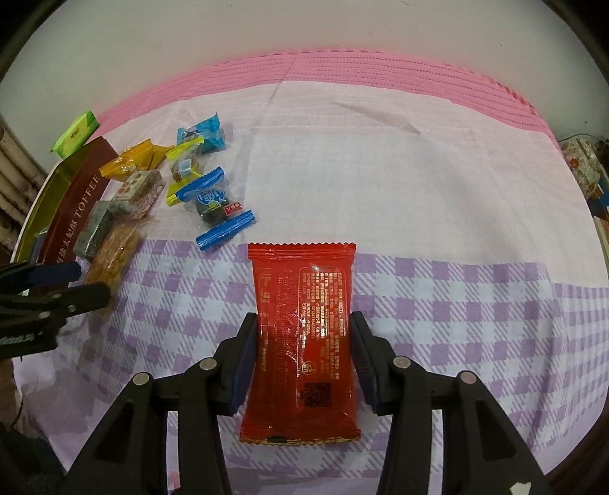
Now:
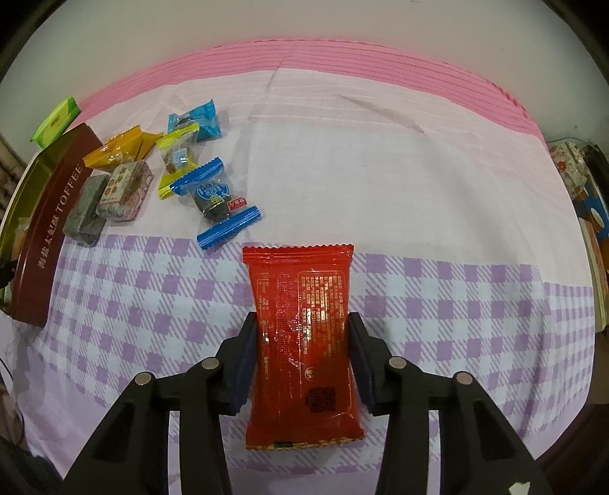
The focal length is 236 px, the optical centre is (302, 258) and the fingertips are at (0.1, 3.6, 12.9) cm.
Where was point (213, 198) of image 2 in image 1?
[211, 203]
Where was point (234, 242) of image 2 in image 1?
[231, 244]
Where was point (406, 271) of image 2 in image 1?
[398, 271]
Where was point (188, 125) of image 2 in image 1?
[194, 138]
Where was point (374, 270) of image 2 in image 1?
[363, 269]
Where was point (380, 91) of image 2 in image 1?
[375, 96]
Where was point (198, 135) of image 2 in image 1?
[203, 147]
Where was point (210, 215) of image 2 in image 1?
[208, 219]
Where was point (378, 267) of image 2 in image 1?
[367, 266]
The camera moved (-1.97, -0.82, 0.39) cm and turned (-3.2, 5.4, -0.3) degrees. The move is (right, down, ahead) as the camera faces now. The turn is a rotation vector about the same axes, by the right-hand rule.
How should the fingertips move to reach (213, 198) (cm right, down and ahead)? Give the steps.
In image 1: (211, 203)
Lens distortion: small
Without the rotation = (211, 203) rotated by (3.2, -5.4, 0.3) degrees = (183, 186)
Shift in x = 183 − 213 = -30 px
Pixels from centre = 183 − 302 = -119 px
Depth = (focal length × move right − pixels from centre × move ahead) / shift = (236 × (-1.97) − (-119) × 0.39) / (-30) = (-464.92 − (-46.41)) / (-30) = -418.51 / (-30) = 14.0 cm
Right of the camera ≈ -5.7 cm
Down from the camera ≈ -3.8 cm
From the fingertips = (right, down, depth) − fingertips = (-5.7, -3.8, 14.0) − (0.1, 3.6, 12.9) = (-5.8, -7.4, 1.1) cm
Between the fingers? no
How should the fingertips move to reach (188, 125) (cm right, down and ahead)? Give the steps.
In image 1: (194, 138)
Lens distortion: significant, but it mostly cancels in the depth
Without the rotation = (194, 138) rotated by (3.2, -5.4, 0.3) degrees = (162, 114)
Shift in x = 162 − 188 = -26 px
Pixels from centre = 162 − 302 = -140 px
Depth = (focal length × move right − pixels from centre × move ahead) / shift = (236 × (-1.97) − (-140) × 0.39) / (-26) = (-464.92 − (-54.6)) / (-26) = -410.32 / (-26) = 15.8 cm
Right of the camera ≈ -9.6 cm
Down from the camera ≈ -11.2 cm
From the fingertips = (right, down, depth) − fingertips = (-9.6, -11.2, 15.8) − (0.1, 3.6, 12.9) = (-9.7, -14.8, 2.9) cm
Between the fingers? no
